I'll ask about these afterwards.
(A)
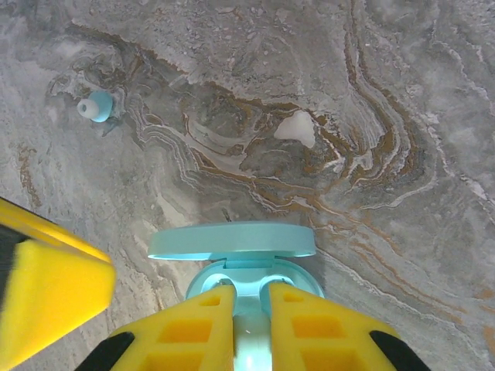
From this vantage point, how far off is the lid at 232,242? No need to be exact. around 9 centimeters
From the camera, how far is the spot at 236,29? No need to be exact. around 19 centimeters
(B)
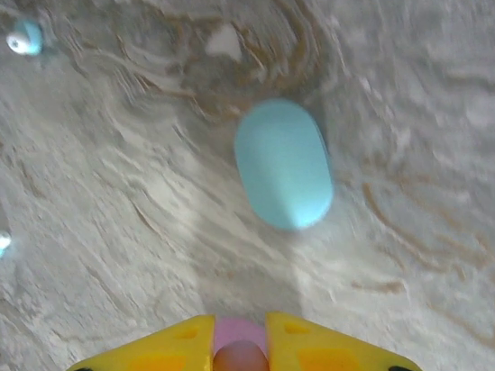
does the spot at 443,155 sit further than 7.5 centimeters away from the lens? yes
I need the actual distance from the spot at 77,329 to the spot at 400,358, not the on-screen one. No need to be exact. around 24 centimeters
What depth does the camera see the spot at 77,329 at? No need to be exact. around 24 centimeters
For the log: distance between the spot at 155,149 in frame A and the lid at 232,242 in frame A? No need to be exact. around 11 centimeters
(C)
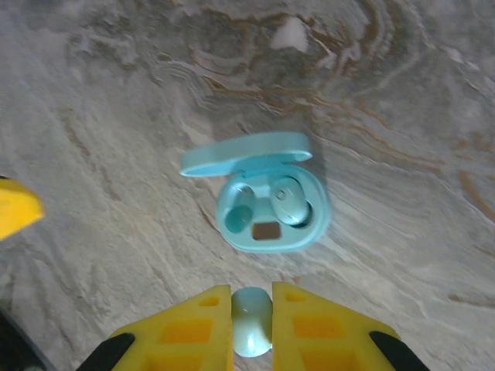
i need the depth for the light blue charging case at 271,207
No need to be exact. around 14 centimeters
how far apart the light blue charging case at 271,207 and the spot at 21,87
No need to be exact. around 32 centimeters
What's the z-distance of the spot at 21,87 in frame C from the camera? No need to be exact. around 31 centimeters
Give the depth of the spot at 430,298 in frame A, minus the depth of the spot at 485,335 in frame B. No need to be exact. -5 centimeters
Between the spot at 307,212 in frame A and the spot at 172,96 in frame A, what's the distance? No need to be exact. around 11 centimeters
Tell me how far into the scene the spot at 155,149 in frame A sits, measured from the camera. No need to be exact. around 18 centimeters
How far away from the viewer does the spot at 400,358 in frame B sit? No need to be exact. around 7 centimeters
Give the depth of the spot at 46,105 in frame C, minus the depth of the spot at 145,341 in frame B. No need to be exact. 21 centimeters
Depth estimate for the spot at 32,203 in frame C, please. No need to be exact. around 19 centimeters
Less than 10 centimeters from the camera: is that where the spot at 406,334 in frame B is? no
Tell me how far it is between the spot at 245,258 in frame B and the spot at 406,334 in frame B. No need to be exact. around 9 centimeters
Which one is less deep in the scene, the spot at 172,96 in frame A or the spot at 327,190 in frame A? the spot at 327,190 in frame A
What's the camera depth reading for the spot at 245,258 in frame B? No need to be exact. around 19 centimeters
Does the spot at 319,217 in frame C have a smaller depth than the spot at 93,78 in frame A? yes
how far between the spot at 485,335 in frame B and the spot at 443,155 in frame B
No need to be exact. around 8 centimeters
